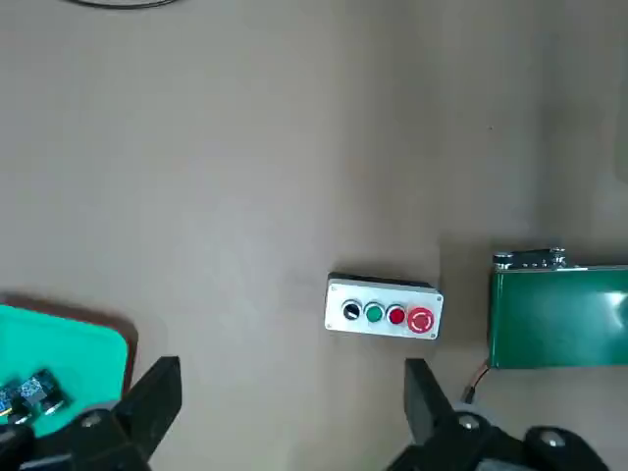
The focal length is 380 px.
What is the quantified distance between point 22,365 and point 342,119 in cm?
66.2

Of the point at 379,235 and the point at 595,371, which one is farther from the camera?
the point at 595,371

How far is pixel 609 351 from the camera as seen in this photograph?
0.578 m

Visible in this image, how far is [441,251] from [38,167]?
653 mm

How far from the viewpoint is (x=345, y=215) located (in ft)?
1.995

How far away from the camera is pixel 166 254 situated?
615 mm

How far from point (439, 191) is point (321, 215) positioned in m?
0.191

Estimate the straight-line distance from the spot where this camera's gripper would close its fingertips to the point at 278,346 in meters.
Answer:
0.503

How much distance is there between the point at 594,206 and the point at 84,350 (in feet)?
2.833

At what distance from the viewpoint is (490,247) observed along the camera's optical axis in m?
0.618

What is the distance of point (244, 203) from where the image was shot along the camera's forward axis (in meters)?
0.604

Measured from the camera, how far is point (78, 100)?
1.897ft

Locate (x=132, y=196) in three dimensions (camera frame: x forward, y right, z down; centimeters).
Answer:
(60.1, -28.9, -7.0)

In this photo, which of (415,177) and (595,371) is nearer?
(415,177)

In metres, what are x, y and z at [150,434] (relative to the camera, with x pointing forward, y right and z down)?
(0.117, -0.051, 0.060)

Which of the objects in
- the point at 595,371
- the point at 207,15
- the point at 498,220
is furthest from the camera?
the point at 595,371

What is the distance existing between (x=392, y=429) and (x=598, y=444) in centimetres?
37.0

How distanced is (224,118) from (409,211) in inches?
12.77

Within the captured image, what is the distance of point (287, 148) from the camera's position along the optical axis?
0.592 metres

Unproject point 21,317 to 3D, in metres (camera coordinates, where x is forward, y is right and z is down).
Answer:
(0.608, -0.475, 0.124)

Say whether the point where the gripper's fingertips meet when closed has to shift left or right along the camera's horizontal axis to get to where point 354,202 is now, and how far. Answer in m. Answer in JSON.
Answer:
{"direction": "right", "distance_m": 0.070}

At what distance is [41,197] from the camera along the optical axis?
599 mm

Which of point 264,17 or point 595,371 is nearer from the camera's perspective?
point 264,17

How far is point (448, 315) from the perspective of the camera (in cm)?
63.4

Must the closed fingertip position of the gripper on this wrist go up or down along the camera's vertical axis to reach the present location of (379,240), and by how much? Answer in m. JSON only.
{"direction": "up", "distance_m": 0.051}

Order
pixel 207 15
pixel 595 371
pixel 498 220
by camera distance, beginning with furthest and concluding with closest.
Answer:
pixel 595 371, pixel 498 220, pixel 207 15

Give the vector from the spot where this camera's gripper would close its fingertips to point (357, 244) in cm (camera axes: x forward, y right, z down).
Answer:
(45.9, 7.6, -4.4)
